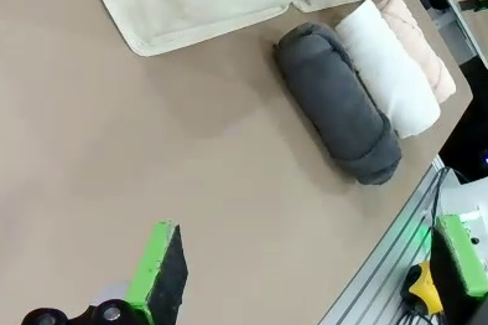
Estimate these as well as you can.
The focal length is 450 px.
Input: How long is the dark grey towel at (311,58) in reality?
Output: Around 0.209 m.
Input: Not the length, the width: how wide is the dark grey towel at (311,58)?
Output: Around 0.074 m.
